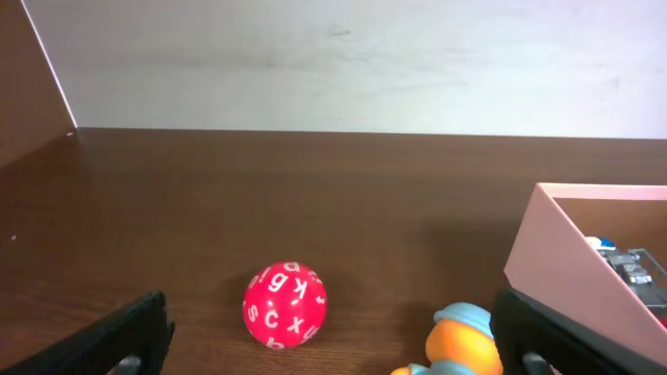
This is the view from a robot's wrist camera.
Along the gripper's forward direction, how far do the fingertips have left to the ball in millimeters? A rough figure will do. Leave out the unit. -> 111
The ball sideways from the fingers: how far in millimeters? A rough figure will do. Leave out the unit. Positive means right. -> -34
